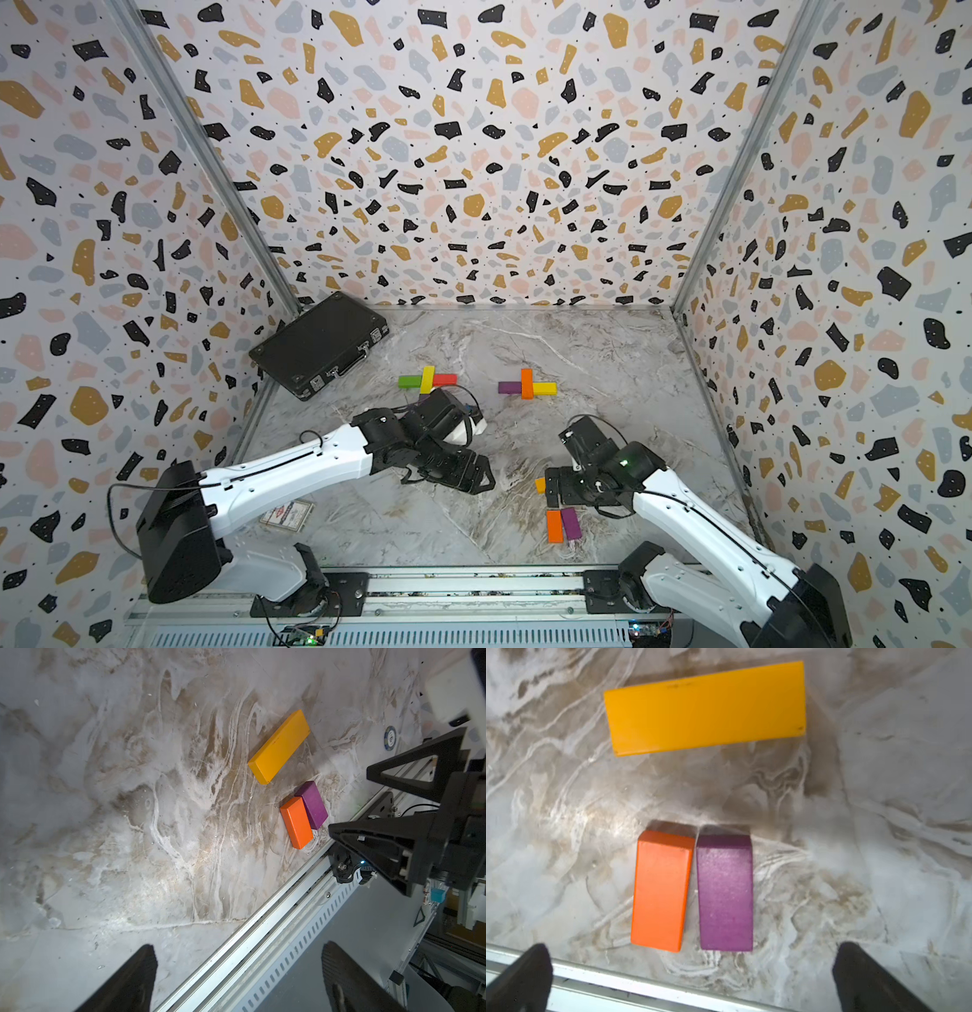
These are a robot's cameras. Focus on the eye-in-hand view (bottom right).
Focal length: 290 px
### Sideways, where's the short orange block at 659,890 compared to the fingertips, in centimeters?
Left: 2.0 cm.

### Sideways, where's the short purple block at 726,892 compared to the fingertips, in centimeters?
Right: 1.5 cm.

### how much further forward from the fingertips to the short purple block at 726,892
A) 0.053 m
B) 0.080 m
A

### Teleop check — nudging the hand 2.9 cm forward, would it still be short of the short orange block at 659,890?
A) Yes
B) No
A

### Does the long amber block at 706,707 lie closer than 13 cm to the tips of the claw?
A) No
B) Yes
B

